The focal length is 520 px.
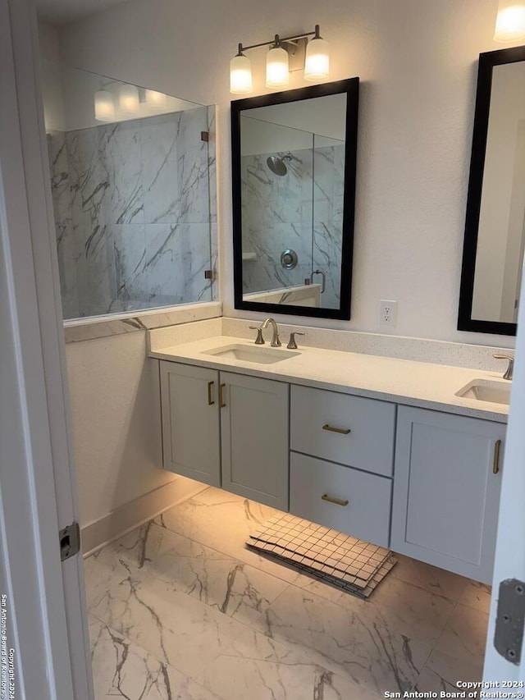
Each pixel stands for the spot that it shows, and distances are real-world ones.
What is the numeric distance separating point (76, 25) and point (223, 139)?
1330 mm

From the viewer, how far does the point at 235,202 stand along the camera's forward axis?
2.70m

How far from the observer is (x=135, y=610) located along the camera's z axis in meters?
2.00

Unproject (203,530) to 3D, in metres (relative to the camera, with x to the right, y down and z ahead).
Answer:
(-0.29, 0.89, 2.55)

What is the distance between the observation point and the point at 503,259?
6.56 ft

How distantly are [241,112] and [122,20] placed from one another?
1018 mm

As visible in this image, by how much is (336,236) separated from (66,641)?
197 cm

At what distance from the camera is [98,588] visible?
212cm

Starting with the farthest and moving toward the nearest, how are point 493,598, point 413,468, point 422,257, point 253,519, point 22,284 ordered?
point 253,519, point 422,257, point 413,468, point 22,284, point 493,598

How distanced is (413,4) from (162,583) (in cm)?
256

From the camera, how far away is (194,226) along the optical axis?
2873 millimetres

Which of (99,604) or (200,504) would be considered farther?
(200,504)

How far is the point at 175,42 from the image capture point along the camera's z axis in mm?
2744

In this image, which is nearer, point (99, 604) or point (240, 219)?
point (99, 604)

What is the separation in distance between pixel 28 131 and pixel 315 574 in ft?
6.68

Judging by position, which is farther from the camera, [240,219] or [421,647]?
[240,219]

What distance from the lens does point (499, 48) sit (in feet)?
6.18

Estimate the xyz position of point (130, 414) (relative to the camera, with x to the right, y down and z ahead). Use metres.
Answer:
(-0.64, 0.31, 2.50)

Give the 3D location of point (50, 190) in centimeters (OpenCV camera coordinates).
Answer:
(-31, -24, 76)

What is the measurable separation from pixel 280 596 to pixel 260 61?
2.43 m

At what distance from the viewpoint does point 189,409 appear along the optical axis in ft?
7.98

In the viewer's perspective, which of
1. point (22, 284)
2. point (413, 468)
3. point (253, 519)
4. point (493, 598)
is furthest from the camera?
point (253, 519)

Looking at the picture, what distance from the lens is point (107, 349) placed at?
2.33 metres
